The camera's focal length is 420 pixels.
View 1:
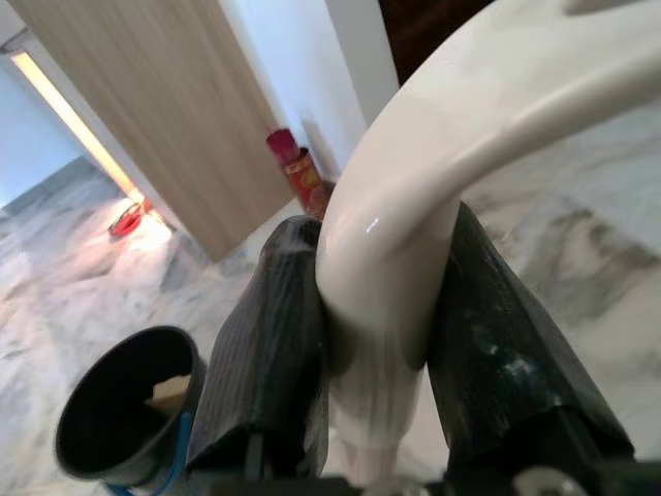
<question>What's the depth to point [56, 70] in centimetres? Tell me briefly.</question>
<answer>The depth at point [56, 70] is 96.9 centimeters.</answer>
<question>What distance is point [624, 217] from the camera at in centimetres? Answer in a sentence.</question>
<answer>The distance between the camera and point [624, 217] comes out to 93.1 centimeters.</answer>
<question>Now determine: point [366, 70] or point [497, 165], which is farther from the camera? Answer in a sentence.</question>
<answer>Between point [366, 70] and point [497, 165], the more distant from the lens is point [366, 70].</answer>
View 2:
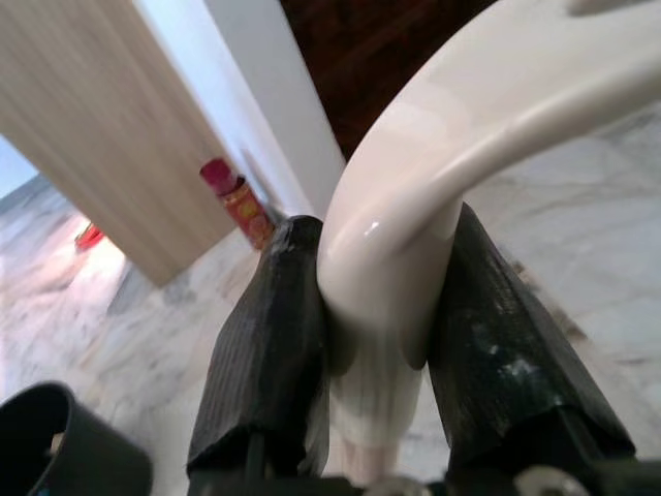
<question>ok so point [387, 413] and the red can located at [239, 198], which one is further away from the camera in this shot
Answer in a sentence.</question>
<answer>From the camera's viewpoint, the farther of point [387, 413] and the red can located at [239, 198] is the red can located at [239, 198].</answer>
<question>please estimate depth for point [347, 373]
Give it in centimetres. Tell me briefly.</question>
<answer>Along the camera's viewing axis, point [347, 373] is 7.9 centimeters out.</answer>
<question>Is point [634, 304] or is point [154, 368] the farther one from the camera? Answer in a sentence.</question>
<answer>Depth comparison of point [634, 304] and point [154, 368]: the farther is point [154, 368].</answer>
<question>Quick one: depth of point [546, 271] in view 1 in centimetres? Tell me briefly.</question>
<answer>The depth of point [546, 271] in view 1 is 90.5 centimeters.</answer>
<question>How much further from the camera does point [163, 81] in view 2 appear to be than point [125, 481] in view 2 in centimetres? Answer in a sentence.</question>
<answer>Point [163, 81] in view 2 is farther from the camera than point [125, 481] in view 2 by 30.0 centimeters.</answer>
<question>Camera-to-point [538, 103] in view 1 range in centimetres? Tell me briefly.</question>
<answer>The depth at point [538, 103] in view 1 is 7.4 centimeters.</answer>
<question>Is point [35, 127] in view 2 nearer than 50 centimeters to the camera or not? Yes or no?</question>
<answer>No.</answer>
